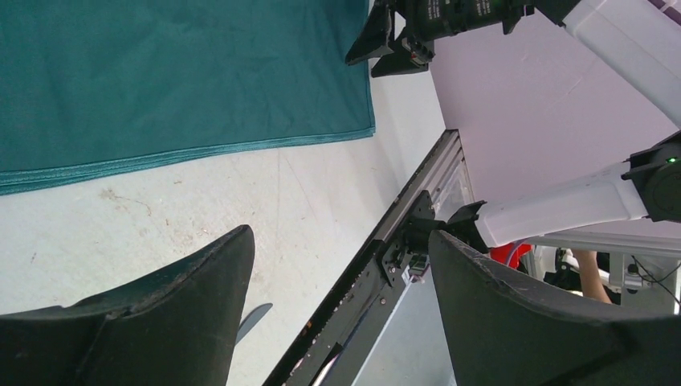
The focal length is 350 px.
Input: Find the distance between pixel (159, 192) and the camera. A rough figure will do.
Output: The camera is 0.31 m from pixel (159, 192).
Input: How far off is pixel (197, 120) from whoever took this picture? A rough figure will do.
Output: Close to 0.33 m.
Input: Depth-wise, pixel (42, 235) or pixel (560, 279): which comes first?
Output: Pixel (42, 235).
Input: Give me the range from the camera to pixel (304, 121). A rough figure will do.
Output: Roughly 0.44 m.
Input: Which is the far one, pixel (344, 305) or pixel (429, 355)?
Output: The farther one is pixel (429, 355).
